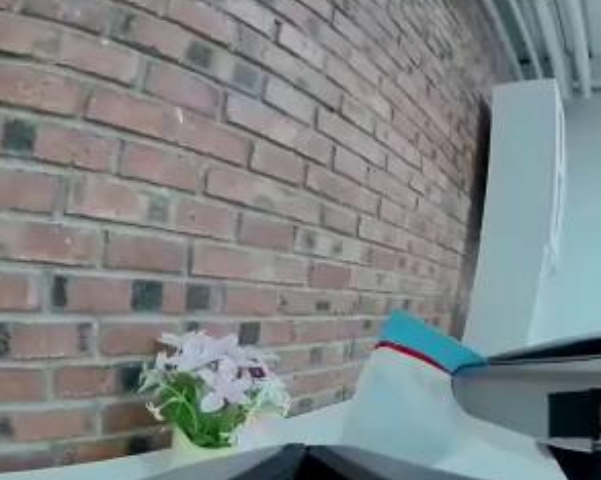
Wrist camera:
**In this picture, how far from the camera is the spot at pixel (349, 298)? Answer in centimetres. Just the number.**
67.1

**How far back from the lens is the spot at pixel (269, 134)? Answer in centimetres. Just the number.**
50.4

**distance the spot at pixel (450, 187) and the spot at pixel (269, 134)
Answer in centimetres. Just the number.**
73.5

**nearer the camera? the spot at pixel (450, 187) or the spot at pixel (83, 91)**
spot at pixel (83, 91)

**What depth would a depth sensor at the camera report for the spot at pixel (113, 316)? Answer in centimetres. Just the number.**
35.1

**Taking 40 centimeters as the threshold, is the spot at pixel (532, 241) beyond it from the camera? Return a boolean.**
true

